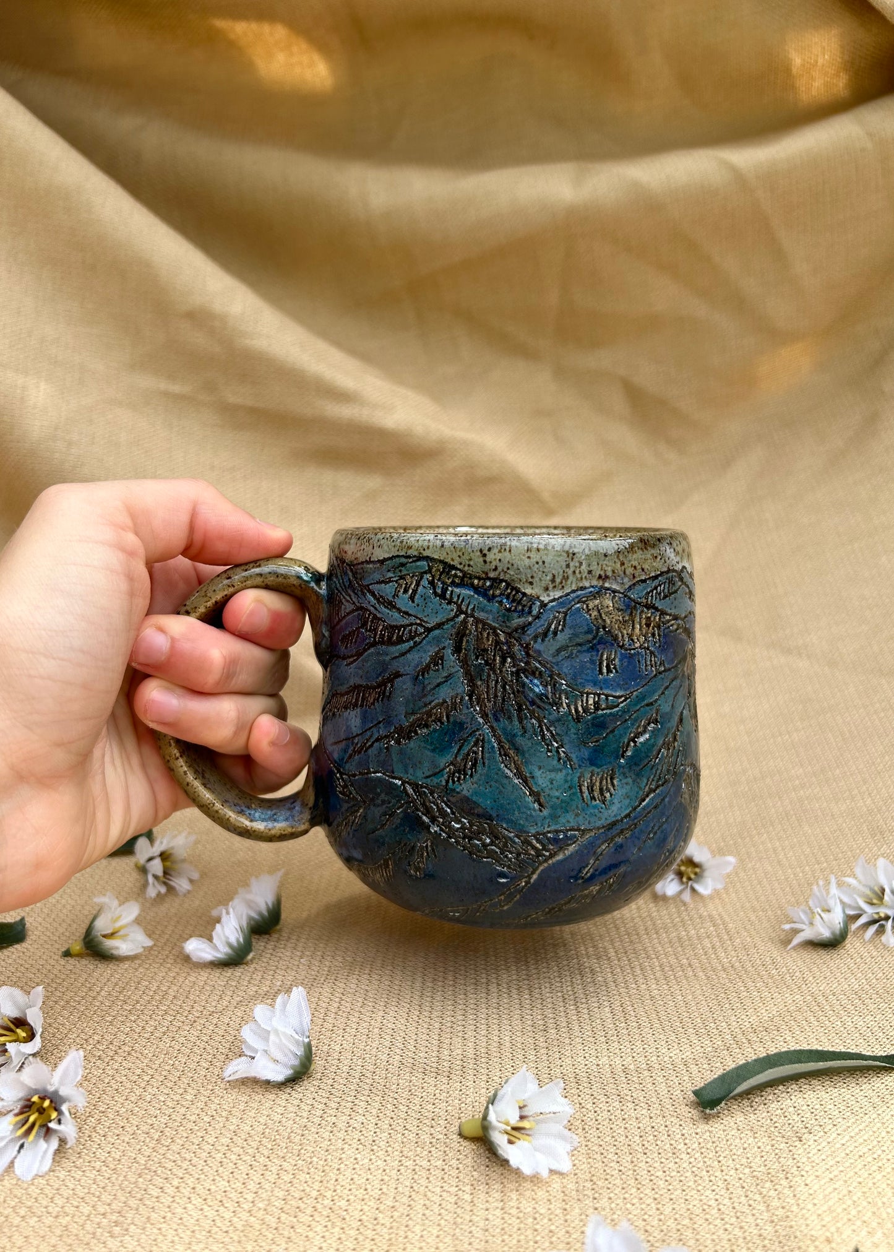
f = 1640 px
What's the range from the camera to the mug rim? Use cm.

36.2

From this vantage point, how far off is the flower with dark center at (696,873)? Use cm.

44.9

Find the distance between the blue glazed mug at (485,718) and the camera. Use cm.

35.6

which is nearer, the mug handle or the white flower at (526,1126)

white flower

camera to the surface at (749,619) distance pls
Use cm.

55.3

